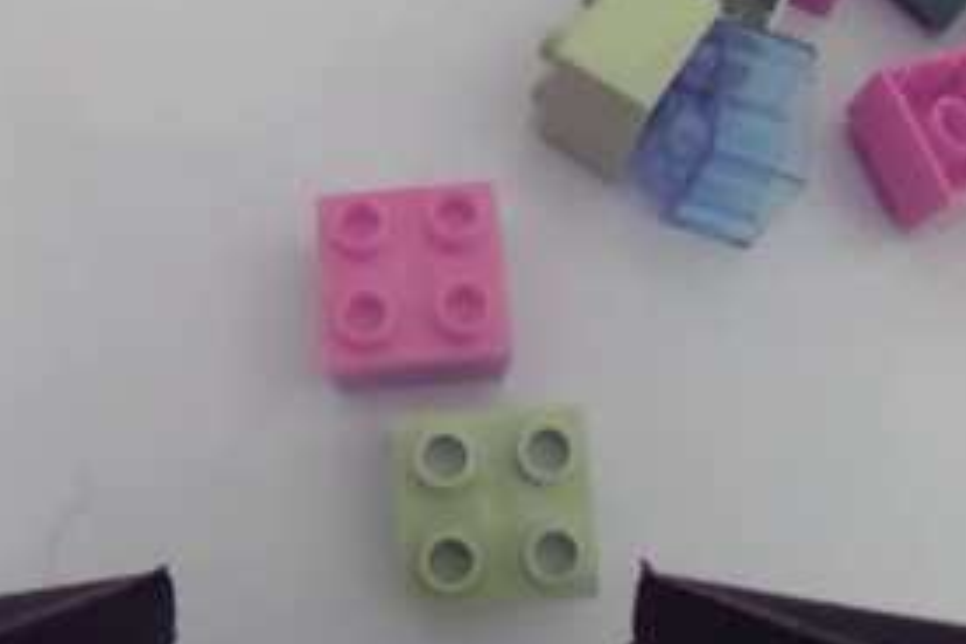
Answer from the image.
If a horizontal line swept up the image from its bottom edge, which would it touch first, the olive-green duplo brick at (617, 54) or the green brick at (491, 467)?
=> The green brick
If a level laser beam moves upward across the image from its bottom, which of the green brick at (491, 467) or the olive-green duplo brick at (617, 54) does it cross first?
=> The green brick
